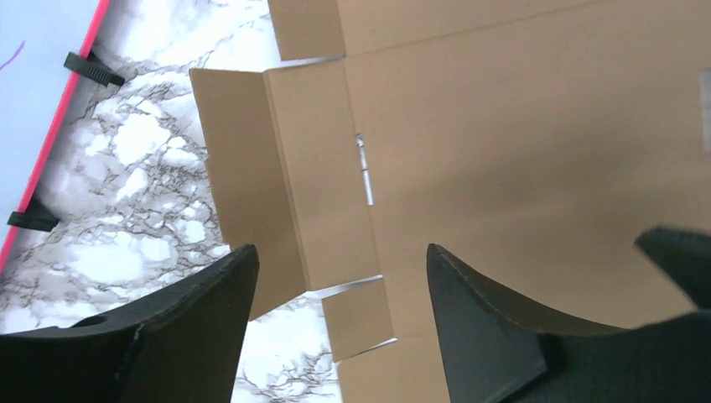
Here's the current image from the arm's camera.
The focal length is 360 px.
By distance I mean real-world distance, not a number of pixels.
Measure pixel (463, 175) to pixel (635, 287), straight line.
About 16.3 centimetres

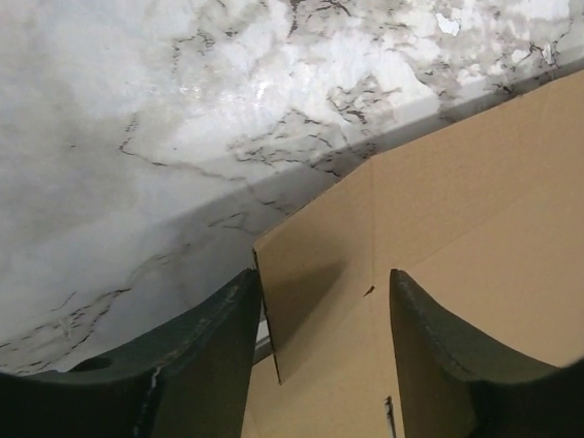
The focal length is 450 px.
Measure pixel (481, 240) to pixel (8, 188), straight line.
About 19.7 centimetres

